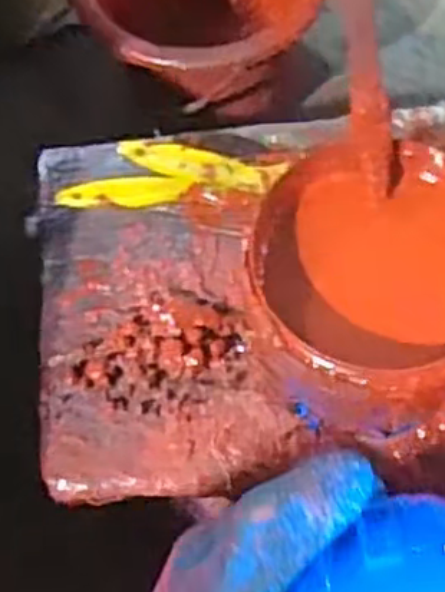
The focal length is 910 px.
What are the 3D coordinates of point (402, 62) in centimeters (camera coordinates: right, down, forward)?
(17.9, -23.1, 90.6)

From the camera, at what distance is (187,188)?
2.109ft

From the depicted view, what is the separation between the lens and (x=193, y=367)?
23.10 inches

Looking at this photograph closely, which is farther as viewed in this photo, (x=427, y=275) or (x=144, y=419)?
(x=144, y=419)

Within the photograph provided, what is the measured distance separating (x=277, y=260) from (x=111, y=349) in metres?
0.15

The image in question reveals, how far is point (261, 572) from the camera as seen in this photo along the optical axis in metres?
0.19

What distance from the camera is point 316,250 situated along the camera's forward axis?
513 mm

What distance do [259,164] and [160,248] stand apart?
91mm

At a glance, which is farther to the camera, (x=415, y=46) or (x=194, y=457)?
(x=415, y=46)

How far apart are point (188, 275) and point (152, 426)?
0.11 m

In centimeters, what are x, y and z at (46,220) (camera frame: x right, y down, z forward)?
(-12.2, -5.2, 66.8)

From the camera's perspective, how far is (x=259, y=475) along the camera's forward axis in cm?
56.0

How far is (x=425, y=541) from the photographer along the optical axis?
0.637 feet

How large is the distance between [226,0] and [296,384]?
0.49m

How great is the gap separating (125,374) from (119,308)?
5.0 cm

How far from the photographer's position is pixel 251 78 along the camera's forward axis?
76.6 centimetres

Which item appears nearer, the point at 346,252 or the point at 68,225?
the point at 346,252

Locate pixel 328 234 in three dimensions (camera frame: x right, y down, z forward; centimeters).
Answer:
(6.0, -3.5, 51.4)

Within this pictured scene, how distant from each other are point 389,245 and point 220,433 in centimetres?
16.5

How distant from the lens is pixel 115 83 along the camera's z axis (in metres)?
1.08

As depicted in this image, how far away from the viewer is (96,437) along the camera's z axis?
591 mm

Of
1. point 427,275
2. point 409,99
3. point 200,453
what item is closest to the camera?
point 427,275

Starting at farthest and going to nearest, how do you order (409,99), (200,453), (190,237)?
(409,99)
(190,237)
(200,453)
